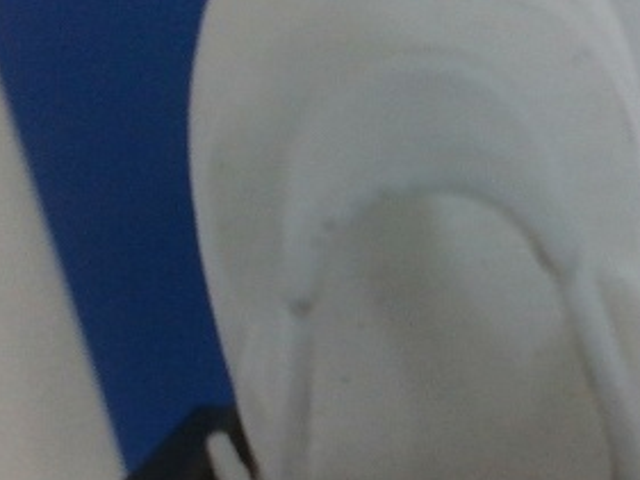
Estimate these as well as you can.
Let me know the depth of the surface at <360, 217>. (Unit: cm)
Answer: 11.2
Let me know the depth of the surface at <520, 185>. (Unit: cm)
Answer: 11.4
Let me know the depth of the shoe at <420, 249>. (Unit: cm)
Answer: 11.0
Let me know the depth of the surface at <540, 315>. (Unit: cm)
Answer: 11.1
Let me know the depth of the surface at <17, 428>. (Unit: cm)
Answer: 20.2
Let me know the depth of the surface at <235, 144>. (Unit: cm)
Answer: 11.8
